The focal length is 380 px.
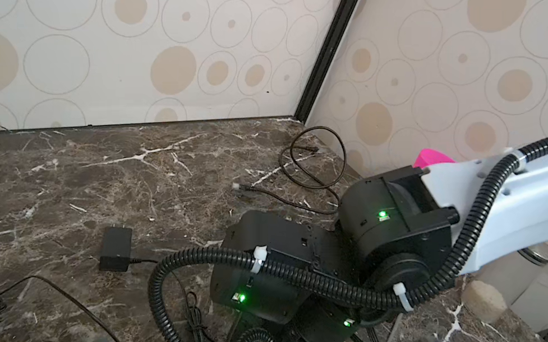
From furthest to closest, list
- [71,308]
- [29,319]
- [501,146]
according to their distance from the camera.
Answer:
[501,146], [71,308], [29,319]

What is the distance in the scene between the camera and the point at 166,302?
47.9cm

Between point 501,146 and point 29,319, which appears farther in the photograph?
point 501,146

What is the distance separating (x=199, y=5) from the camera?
733 mm

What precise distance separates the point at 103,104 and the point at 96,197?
234 millimetres

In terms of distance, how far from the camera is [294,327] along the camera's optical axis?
0.316 metres

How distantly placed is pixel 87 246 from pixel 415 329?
491mm

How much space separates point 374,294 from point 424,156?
504 millimetres

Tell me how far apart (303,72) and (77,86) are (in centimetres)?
58.6

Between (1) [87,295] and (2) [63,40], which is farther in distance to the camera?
(2) [63,40]

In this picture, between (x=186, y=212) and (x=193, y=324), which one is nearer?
(x=193, y=324)

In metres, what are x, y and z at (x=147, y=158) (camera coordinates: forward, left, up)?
(0.682, 0.232, 0.023)

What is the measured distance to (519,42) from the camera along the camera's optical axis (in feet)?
2.368

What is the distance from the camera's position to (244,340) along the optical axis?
32.7 centimetres

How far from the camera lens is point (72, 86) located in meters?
0.670

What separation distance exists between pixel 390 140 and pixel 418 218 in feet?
2.330

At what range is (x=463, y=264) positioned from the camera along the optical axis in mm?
254

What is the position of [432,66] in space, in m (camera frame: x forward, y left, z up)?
(0.845, -0.354, 0.220)

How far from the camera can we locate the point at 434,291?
0.256 meters

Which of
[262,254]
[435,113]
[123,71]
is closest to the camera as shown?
[262,254]

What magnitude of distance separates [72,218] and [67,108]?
259 millimetres

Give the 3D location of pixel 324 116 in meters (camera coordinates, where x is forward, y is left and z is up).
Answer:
(1.079, -0.143, 0.147)

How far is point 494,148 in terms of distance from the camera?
77.7 cm
